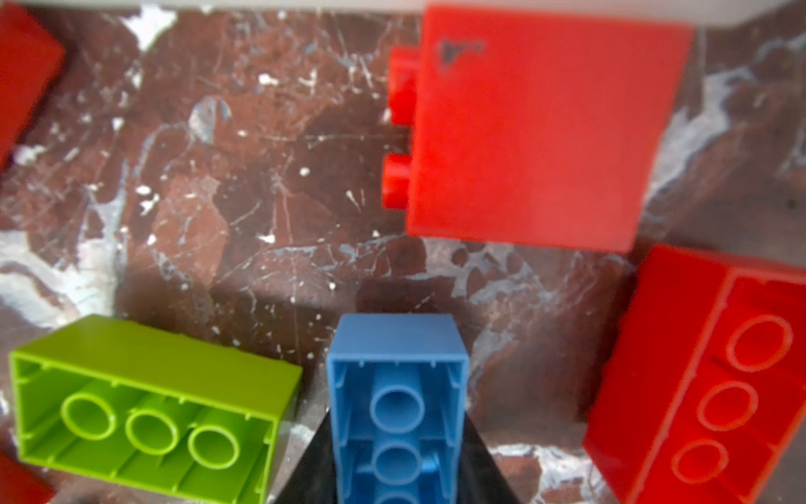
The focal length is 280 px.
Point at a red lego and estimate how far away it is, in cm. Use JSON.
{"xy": [698, 412], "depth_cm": 6.8}
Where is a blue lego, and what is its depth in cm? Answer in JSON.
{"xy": [393, 452], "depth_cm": 7.6}
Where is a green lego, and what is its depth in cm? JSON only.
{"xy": [147, 408], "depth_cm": 7.2}
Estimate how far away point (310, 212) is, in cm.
7.9
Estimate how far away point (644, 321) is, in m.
0.074
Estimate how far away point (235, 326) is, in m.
0.089
